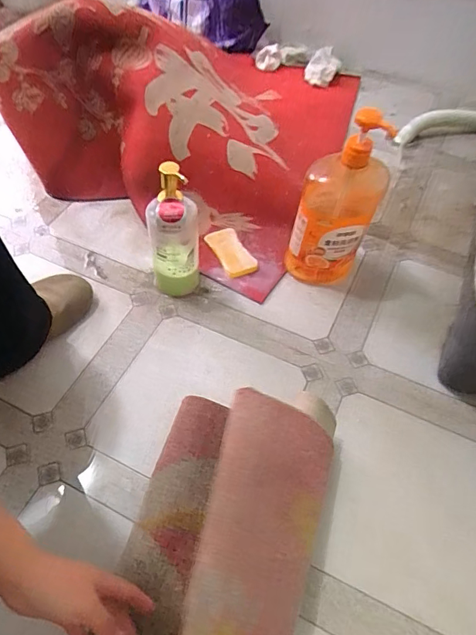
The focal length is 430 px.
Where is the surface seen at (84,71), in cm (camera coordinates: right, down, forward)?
(-29.0, -45.4, 83.4)

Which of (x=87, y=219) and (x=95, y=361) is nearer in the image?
(x=95, y=361)

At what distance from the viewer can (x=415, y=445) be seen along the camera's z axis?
580mm

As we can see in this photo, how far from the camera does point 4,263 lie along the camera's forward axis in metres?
0.51

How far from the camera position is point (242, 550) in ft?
1.23

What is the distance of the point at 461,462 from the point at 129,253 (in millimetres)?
611

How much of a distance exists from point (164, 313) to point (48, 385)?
20.8 cm

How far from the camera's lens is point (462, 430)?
599 millimetres

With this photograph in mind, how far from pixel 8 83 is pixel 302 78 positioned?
2.252 ft

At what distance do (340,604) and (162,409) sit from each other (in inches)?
12.50

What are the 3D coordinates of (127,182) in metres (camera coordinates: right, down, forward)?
(-0.218, -0.260, 0.855)

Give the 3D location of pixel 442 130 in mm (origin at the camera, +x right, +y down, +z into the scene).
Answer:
(435, -396, 998)

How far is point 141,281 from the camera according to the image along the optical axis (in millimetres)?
731

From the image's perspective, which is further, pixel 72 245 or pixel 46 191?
pixel 46 191

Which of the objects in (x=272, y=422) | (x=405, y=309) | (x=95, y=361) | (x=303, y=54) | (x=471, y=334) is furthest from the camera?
(x=303, y=54)

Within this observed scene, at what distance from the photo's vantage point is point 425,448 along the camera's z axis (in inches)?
22.80

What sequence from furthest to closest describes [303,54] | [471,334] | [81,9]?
1. [303,54]
2. [81,9]
3. [471,334]

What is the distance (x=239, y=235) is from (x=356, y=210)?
23.4cm

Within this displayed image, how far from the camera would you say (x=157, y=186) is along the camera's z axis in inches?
33.09

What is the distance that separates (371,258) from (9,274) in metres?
0.60

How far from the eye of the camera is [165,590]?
43.5 centimetres

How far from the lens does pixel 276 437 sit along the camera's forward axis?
18.14 inches

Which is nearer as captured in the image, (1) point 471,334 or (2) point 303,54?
(1) point 471,334
